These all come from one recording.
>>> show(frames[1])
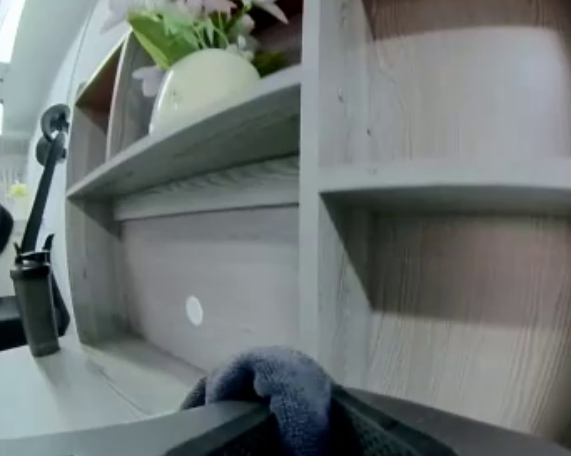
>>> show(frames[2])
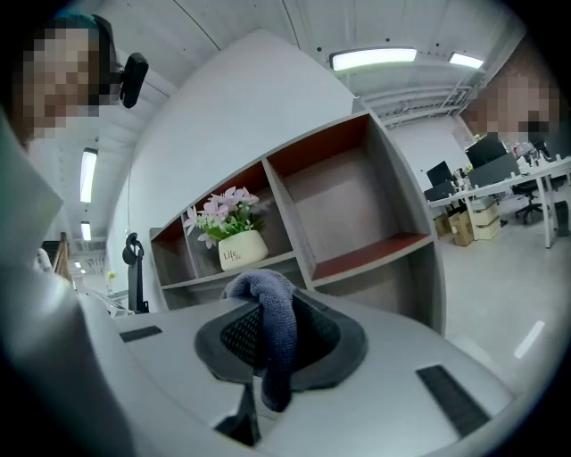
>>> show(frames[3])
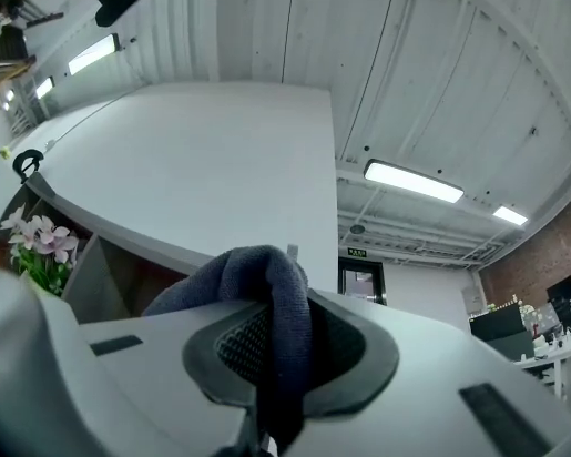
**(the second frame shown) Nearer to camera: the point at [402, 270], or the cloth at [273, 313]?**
cloth at [273, 313]

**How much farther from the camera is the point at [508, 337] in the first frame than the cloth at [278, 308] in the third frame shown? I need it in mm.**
81

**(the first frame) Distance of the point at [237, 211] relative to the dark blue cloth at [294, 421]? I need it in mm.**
297

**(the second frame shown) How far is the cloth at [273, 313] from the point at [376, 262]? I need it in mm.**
209

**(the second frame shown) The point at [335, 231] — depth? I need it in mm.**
353

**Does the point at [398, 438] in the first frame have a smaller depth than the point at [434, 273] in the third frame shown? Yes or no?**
yes

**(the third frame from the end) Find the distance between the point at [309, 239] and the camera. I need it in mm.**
136

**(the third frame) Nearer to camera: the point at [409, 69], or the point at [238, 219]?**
point at [238, 219]

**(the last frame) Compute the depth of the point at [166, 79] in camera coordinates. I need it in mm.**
1148

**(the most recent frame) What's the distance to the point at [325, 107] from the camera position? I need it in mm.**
841

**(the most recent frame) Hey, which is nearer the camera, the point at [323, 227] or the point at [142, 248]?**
point at [142, 248]

